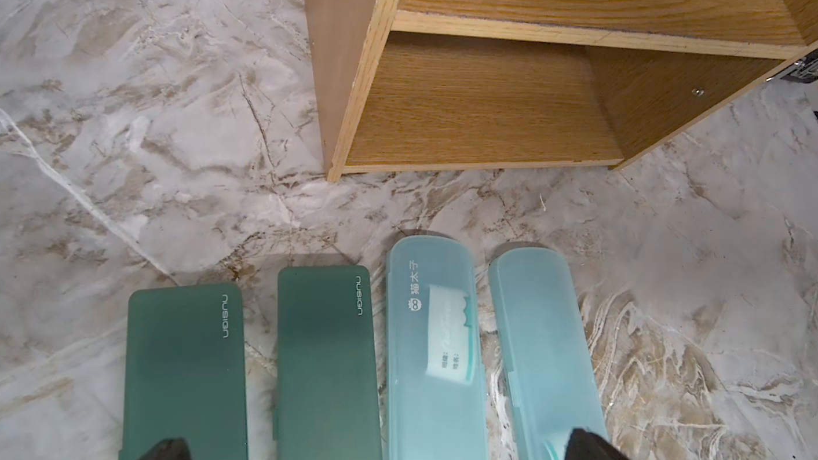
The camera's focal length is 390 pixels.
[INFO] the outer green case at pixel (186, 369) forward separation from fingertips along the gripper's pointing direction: 4.7 inches.
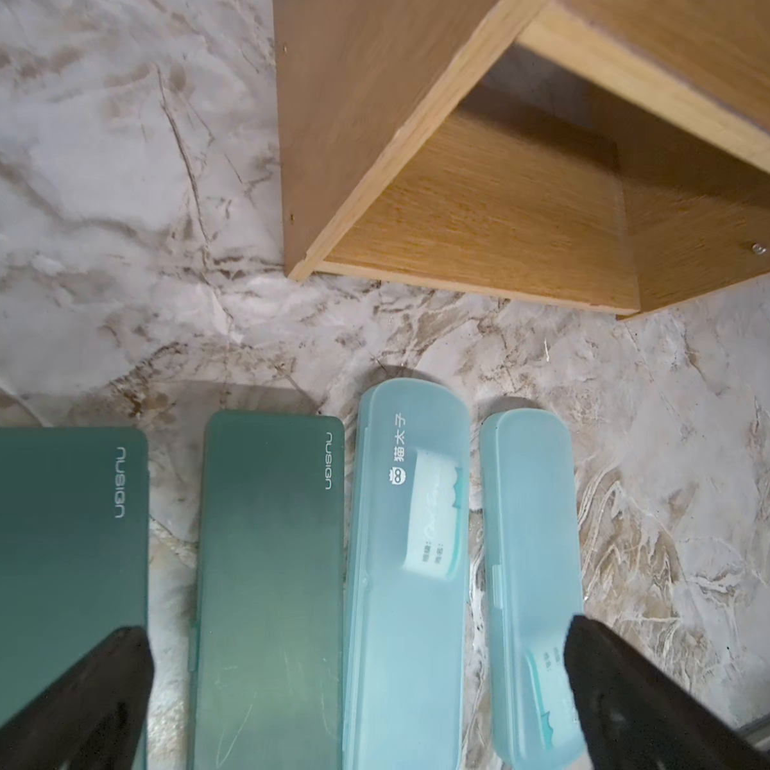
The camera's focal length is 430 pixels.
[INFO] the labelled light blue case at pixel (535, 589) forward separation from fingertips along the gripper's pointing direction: 5.4 inches.
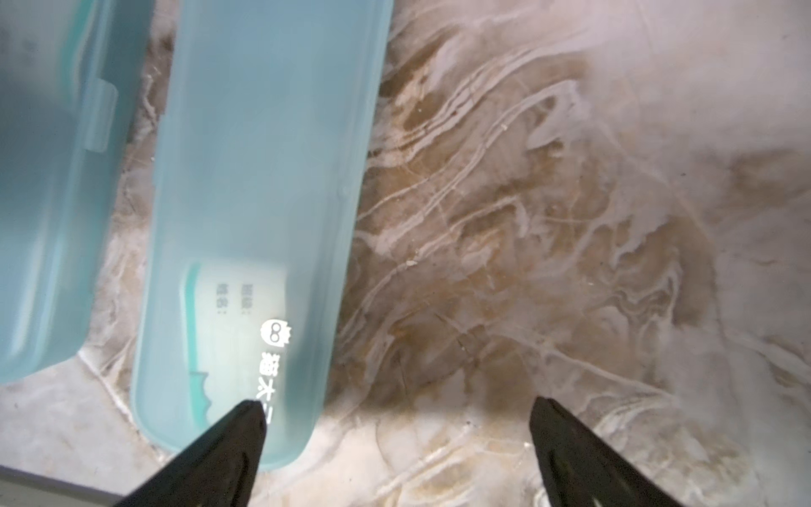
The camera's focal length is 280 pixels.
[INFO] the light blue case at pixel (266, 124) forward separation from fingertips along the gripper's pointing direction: 2.0 inches.
